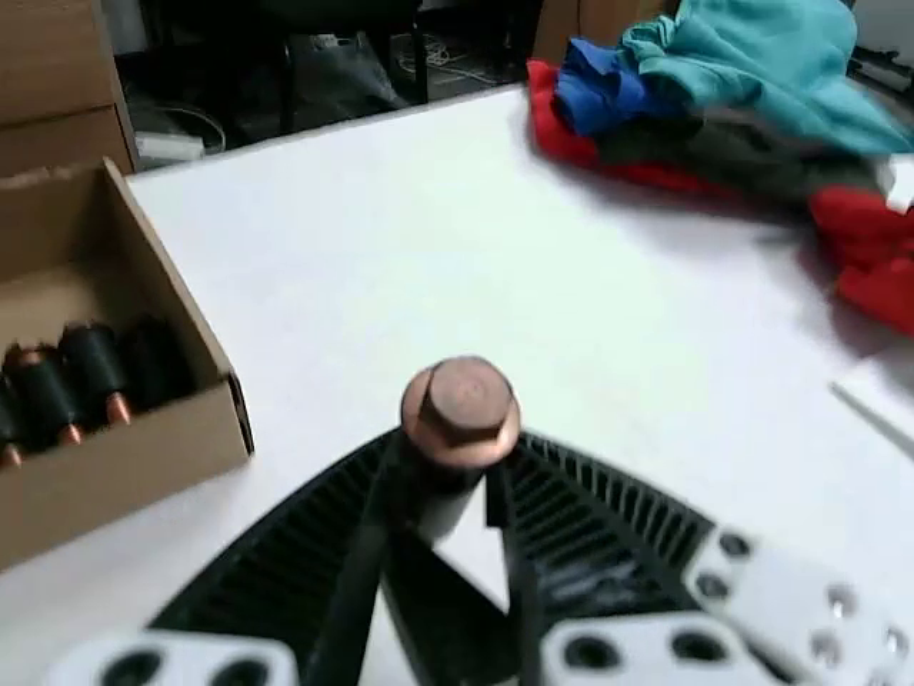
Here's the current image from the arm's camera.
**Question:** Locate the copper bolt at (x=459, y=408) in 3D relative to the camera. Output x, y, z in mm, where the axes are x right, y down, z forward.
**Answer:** 0, 12, 118

